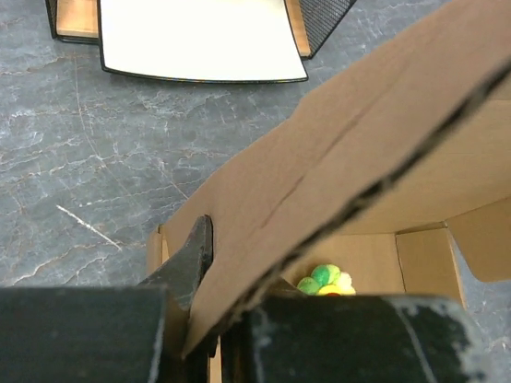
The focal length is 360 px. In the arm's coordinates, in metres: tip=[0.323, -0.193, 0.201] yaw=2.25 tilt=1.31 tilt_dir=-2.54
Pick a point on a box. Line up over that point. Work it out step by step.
Box: at (386, 173)
Spot straight below the gripper: (159, 284)
Error right in the picture ≈ -0.007 m, after correcting for the viewing angle (in raw pixels, the point is right of the landing spot)
Error up in the picture ≈ -0.024 m, after correcting for the viewing angle (in raw pixels, the point is above the landing spot)
Picture right, in the arm's axes = (cos(yaw), sin(yaw)) = (cos(2.25), sin(2.25)) = (-0.628, 0.778)
Picture up, in the arm's axes = (-sin(yaw), cos(yaw)) = (-0.778, -0.628)
Move = error right · picture right + error up · picture up = -0.007 · (-0.628, 0.778) + (-0.024) · (-0.778, -0.628) = (0.023, 0.010) m
Target = tip + move = (0.323, -0.193) + (0.023, 0.010) = (0.346, -0.183) m
Length of the move = √(0.023² + 0.010²) = 0.025 m
Lined up before moving (within 0.02 m)? 0.025 ≥ 0.02, so no
